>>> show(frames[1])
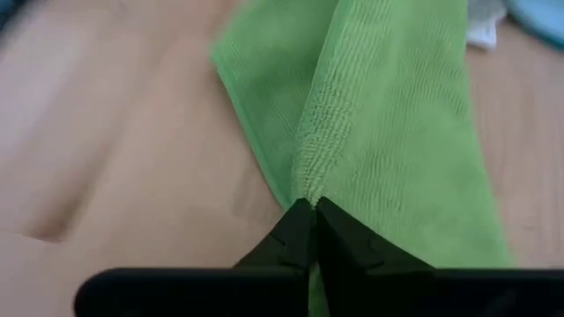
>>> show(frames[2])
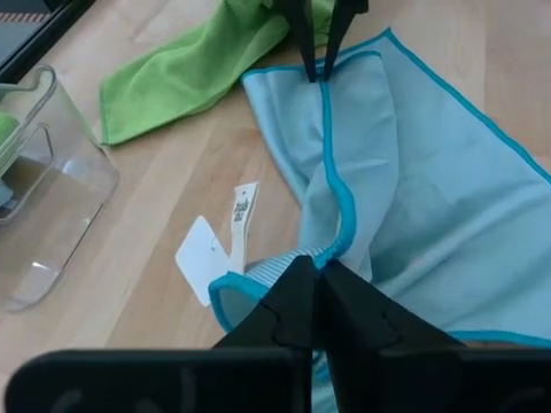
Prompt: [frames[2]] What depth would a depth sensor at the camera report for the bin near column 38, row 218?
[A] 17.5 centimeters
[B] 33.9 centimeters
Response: B

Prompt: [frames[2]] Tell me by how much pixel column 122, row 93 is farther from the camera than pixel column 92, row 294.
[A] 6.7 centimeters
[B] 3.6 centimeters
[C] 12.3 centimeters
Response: C

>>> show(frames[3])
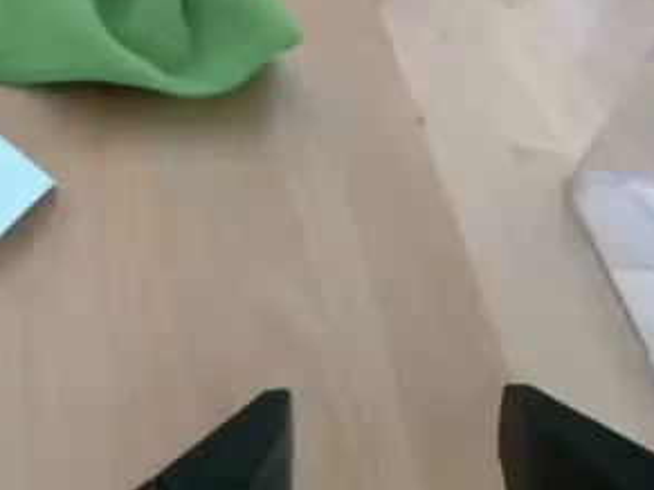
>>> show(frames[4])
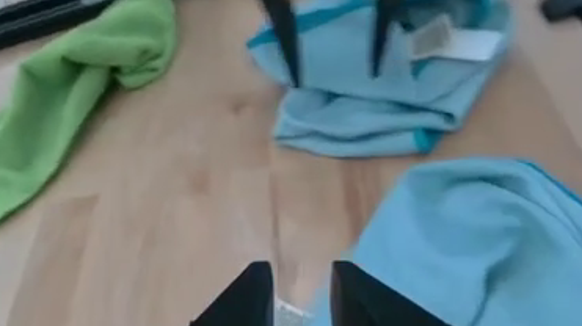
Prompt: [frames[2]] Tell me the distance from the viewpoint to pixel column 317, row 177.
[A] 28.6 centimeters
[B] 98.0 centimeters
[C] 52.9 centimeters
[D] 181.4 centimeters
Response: A

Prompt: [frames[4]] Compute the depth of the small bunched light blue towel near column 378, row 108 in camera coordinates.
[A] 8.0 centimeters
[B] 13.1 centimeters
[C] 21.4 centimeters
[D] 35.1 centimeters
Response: D

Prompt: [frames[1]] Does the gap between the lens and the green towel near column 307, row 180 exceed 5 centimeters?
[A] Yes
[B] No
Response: A

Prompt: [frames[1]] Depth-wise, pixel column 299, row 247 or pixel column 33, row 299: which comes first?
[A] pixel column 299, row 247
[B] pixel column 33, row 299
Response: A

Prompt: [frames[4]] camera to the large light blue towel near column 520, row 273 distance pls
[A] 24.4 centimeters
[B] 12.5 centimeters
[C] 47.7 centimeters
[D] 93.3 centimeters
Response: A

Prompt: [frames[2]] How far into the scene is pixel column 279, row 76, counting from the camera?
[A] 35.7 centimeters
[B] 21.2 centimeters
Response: A

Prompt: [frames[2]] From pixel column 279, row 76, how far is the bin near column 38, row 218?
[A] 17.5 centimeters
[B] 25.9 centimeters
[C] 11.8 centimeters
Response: B

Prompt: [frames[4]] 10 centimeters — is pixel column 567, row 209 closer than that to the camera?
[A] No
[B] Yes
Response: A

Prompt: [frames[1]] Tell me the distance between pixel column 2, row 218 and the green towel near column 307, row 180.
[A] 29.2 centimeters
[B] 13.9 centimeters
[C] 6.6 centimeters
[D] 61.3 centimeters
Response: B

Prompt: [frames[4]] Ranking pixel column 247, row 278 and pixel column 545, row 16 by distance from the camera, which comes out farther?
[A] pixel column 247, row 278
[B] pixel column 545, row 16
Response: B

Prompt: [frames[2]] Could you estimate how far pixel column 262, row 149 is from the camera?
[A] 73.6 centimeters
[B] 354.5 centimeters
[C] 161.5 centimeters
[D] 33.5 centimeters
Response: D

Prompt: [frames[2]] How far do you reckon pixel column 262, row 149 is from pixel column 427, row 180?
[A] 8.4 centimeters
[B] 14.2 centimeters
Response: B

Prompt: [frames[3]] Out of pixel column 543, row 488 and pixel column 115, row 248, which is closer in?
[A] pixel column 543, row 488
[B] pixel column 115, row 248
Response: A

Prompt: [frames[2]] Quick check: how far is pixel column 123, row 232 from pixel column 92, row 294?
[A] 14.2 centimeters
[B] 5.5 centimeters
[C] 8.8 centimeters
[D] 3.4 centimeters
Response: B

